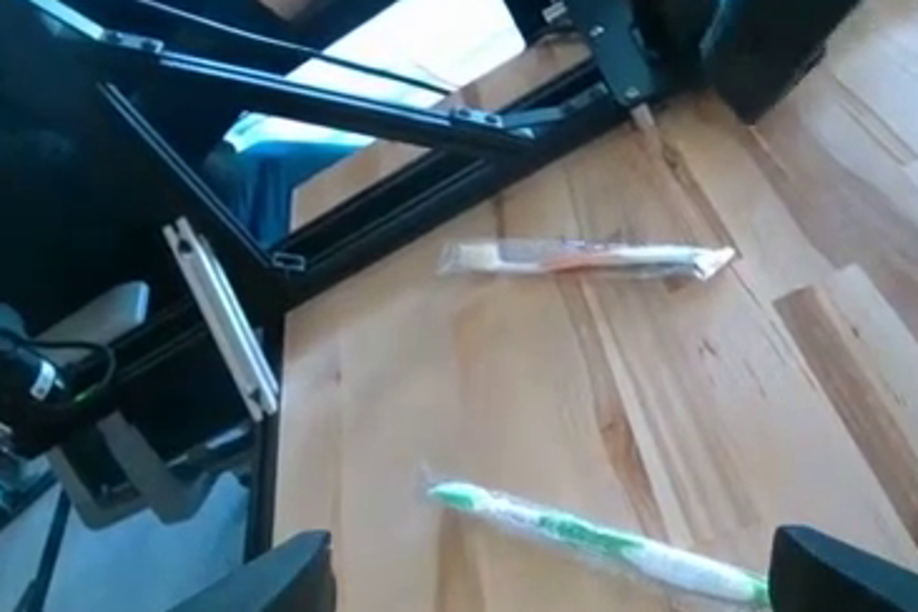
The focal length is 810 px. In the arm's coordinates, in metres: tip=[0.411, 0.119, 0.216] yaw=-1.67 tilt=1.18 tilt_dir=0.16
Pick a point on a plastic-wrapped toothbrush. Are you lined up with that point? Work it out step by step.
Plastic-wrapped toothbrush: at (683, 570)
Spot straight below the gripper: below the picture
Error right in the picture ≈ -0.047 m
Error up in the picture ≈ 0.125 m
Picture right, in the arm's axes = (cos(yaw), sin(yaw)) = (cos(-1.67), sin(-1.67)) = (-0.099, -0.995)
Picture up, in the arm's axes = (-sin(yaw), cos(yaw)) = (0.995, -0.099)
Move = error right * picture right + error up * picture up = -0.047 * (-0.099, -0.995) + 0.125 * (0.995, -0.099) = (0.129, 0.034) m
Goal = tip + move = (0.411, 0.119) + (0.129, 0.034) = (0.540, 0.153) m
Length of the move = sqrt(0.129^2 + 0.034^2) = 0.133 m
Lined up (within 0.02 m)? 0.133 >= 0.02, so no
